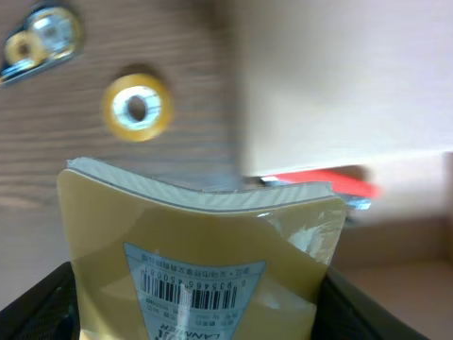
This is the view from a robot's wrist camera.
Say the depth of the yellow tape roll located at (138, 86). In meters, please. 0.252 m
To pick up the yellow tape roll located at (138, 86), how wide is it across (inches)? 2.3 in
